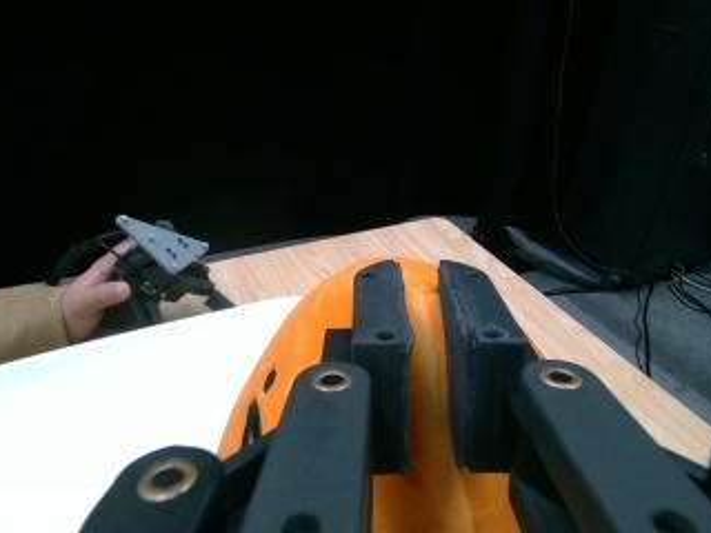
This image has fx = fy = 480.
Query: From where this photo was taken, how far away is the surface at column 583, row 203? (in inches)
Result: Maybe 66.0 inches.
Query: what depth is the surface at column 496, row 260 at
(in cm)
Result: The surface at column 496, row 260 sits about 70.1 centimetres away.
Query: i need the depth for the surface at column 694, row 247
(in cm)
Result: The camera is 173.8 centimetres from the surface at column 694, row 247.
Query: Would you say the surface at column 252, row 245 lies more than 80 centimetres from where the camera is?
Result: yep
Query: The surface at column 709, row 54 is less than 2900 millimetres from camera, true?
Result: yep
